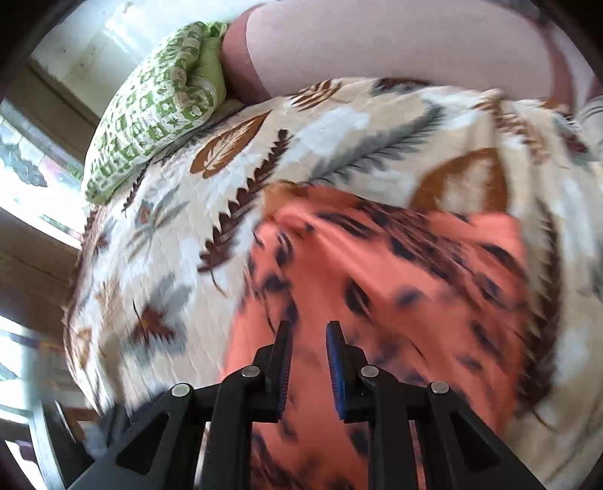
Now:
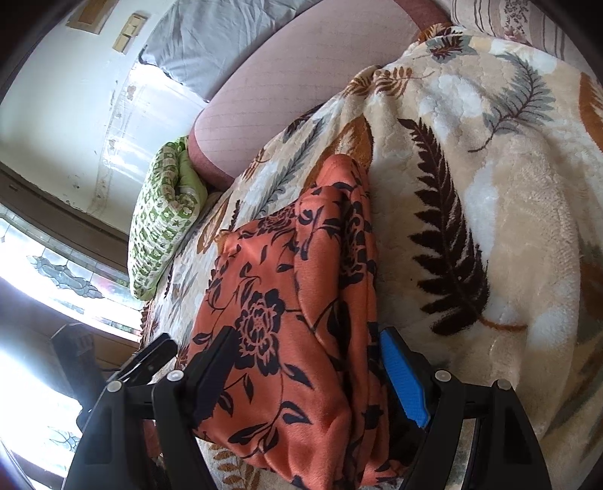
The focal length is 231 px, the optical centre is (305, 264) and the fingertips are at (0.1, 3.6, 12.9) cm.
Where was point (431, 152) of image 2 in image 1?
[557, 260]
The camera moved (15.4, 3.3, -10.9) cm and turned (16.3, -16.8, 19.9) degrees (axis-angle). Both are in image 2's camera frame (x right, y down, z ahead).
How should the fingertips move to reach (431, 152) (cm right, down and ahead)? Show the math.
Match in image 1: (557, 260)
Lens distortion: too large to triangulate
Depth: about 16.9 cm
Right of the camera: about 11.4 cm
Down from the camera: about -10.2 cm
Offset = (right, down, depth) - fingertips = (11.4, -10.2, 16.9) - (0.1, 3.6, 12.9) = (11.3, -13.8, 4.0) cm
Would the fingertips close on that exact spot? no
